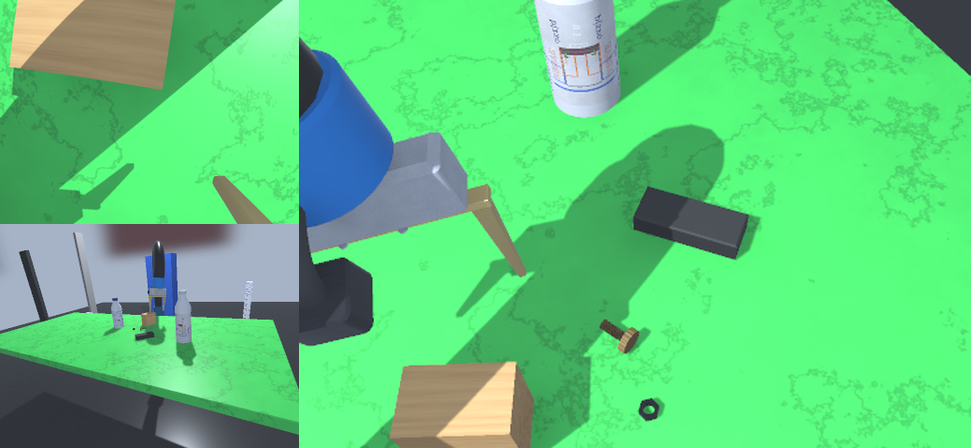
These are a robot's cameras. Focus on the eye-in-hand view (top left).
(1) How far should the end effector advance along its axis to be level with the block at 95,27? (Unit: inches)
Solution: 0.7 inches
